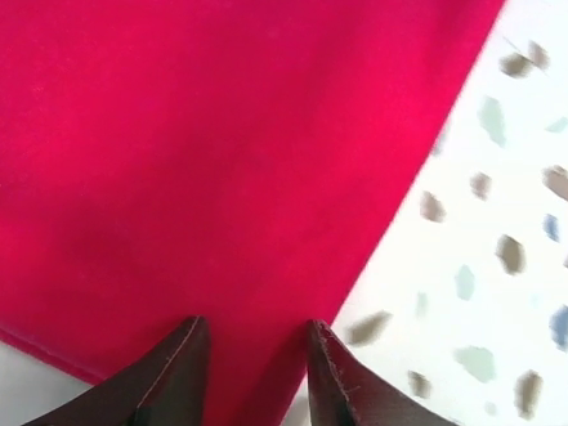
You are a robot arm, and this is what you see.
<question>If you measured from the camera, how much farther would the surface at (533, 261) be than the surface at (108, 86) (millimeters)?</question>
<answer>59</answer>
<question>Please give distance of the surface at (152, 110) from the surface at (208, 101). Answer in millimeters.</question>
<answer>17</answer>
<question>Which is closer: the surface at (208, 101), the surface at (103, 409)?</question>
<answer>surface at (103, 409)</answer>
<question>Work out how far the surface at (396, 43) is from the camera's viewpoint. Answer in millimeters.</question>
<answer>173</answer>
<question>At what distance from the camera does the surface at (152, 110) appear (millimeters)?</question>
<answer>147</answer>
<question>Depth of the surface at (137, 283) from the viewer (millimeters)?</question>
<answer>145</answer>
<question>What is the Euclidean distance between the surface at (137, 283) and the surface at (103, 409) (millimeters)?</question>
<answer>68</answer>
